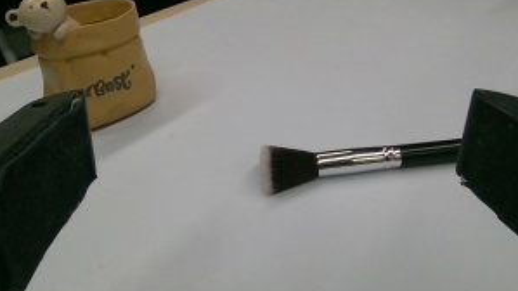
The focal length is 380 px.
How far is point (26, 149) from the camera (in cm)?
6.8
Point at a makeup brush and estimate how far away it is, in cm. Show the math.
Pixel: (293, 167)
Edges: (266, 169), (442, 163)
Size in the image = √((442 − 266)² + (169 − 163)²) = 176 px
True size ≈ 10.1 cm
Depth = focal length × true size / size in the image = 380 × 10.1 / 176 = 21.8 cm
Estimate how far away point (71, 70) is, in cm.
25.3
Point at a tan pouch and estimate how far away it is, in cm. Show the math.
Pixel: (94, 63)
Edges: (43, 77), (145, 49)
Size in the image = √((145 − 43)² + (77 − 49)²) = 106 px
True size ≈ 7.3 cm
Depth = focal length × true size / size in the image = 380 × 7.3 / 106 = 26.2 cm
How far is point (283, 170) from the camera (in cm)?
20.6
